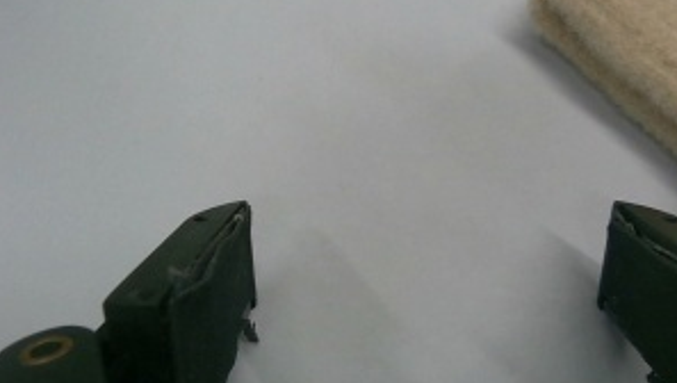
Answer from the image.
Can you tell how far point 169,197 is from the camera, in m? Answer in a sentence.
The depth at point 169,197 is 0.121 metres.
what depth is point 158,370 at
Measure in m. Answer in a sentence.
Relative to the camera, point 158,370 sits at a depth of 0.064 metres.
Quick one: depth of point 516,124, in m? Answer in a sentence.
The depth of point 516,124 is 0.124 metres.
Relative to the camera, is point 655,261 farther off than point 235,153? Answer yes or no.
no
